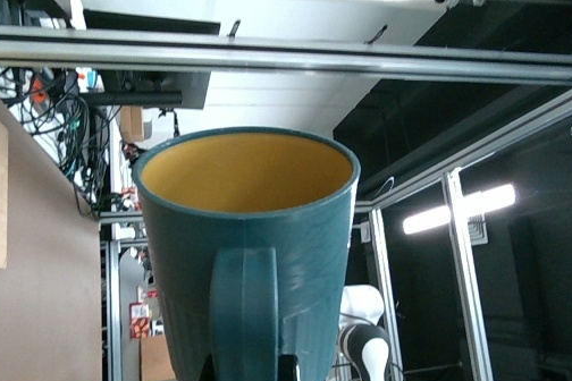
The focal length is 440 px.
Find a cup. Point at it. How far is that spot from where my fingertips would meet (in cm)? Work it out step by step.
Where the fingertips would meet: at (250, 378), depth ≈ 16.4 cm
Cup: at (258, 199), depth ≈ 17.9 cm
Ahead = object depth - fingertip depth = 17.9 - 16.4 = 1.5 cm
Right of the fingertips ≈ 0.2 cm
Down from the fingertips ≈ -6.8 cm
Distance = √(ahead² + right² + down²) = √(1.5² + 0.2² + (-6.8)²) = 7.0 cm
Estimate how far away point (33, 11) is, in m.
0.725
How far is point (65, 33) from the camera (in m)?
0.586
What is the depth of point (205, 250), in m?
0.120
